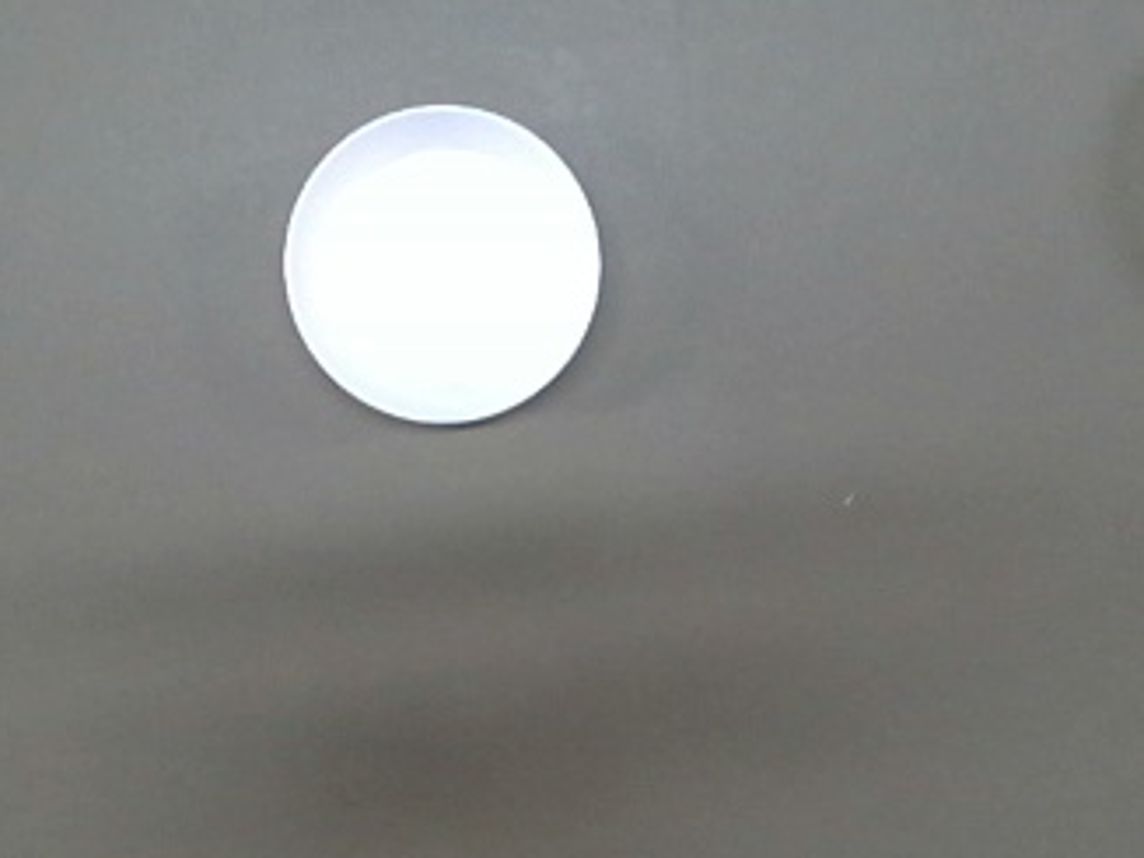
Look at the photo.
The white bowl located at (442, 257) has a width of 12.5 cm.
The camera sees the white bowl located at (442, 257) at a depth of 54.8 cm.
